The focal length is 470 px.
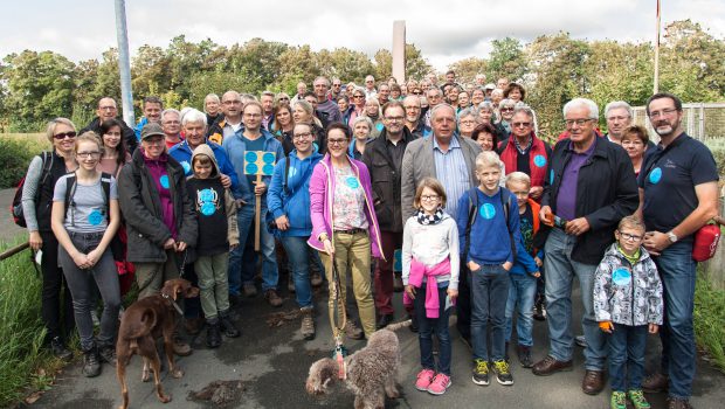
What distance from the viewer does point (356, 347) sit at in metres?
4.52

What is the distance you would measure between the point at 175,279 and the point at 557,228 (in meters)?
3.35

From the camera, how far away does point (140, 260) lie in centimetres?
414

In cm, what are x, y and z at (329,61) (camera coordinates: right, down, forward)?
(-345, -1484, 4828)

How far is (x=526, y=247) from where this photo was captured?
4.14 meters

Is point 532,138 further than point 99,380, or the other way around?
point 532,138

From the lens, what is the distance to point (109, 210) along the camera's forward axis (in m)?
4.21

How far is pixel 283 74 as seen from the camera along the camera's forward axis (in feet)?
150

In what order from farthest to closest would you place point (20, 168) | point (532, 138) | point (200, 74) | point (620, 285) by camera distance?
point (200, 74), point (20, 168), point (532, 138), point (620, 285)

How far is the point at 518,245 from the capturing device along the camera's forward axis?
154 inches

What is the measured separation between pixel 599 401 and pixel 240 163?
4.20m

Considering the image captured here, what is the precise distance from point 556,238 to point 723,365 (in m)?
1.78

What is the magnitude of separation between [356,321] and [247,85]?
2006cm

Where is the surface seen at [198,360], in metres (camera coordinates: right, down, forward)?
(-1.54, 1.46, 4.37)

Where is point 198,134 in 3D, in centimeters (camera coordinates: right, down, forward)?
(-175, -74, 496)

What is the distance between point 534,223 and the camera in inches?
162

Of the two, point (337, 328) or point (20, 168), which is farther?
point (20, 168)

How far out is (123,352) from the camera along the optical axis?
3562 millimetres

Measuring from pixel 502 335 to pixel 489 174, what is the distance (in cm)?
137

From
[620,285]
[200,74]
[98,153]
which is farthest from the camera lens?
[200,74]

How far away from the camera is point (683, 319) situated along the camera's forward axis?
11.0 ft

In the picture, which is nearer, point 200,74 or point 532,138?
point 532,138

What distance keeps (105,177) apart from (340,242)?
2197mm
